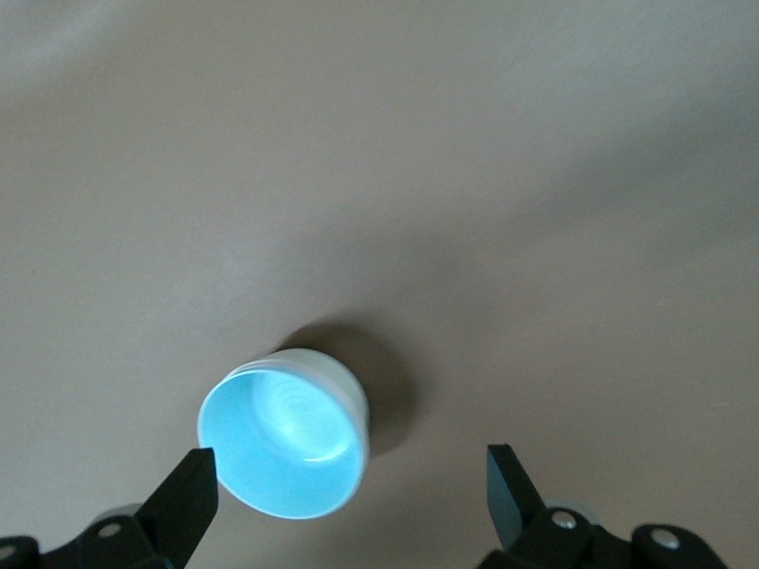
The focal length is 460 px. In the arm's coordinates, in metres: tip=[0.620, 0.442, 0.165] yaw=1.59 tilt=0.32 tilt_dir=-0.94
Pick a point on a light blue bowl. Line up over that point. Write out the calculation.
Light blue bowl: pixel (282, 421)
Going straight down, the gripper lands at: (428, 302)
Error right in the picture: about -0.103 m
Error up in the picture: about -0.092 m
Picture right, in the arm's axes = (cos(yaw), sin(yaw)) = (cos(1.59), sin(1.59)) = (-0.019, 1.000)
Picture up, in the arm's axes = (-sin(yaw), cos(yaw)) = (-1.000, -0.019)
Move = error right * picture right + error up * picture up = -0.103 * (-0.019, 1.000) + (-0.092) * (-1.000, -0.019) = (0.094, -0.101) m
Target = tip + move = (0.620, 0.442) + (0.094, -0.101) = (0.714, 0.341) m
Length of the move = sqrt(0.094^2 + (-0.101)^2) = 0.138 m
Lined up before the move (within 0.02 m)? 0.138 >= 0.02, so no
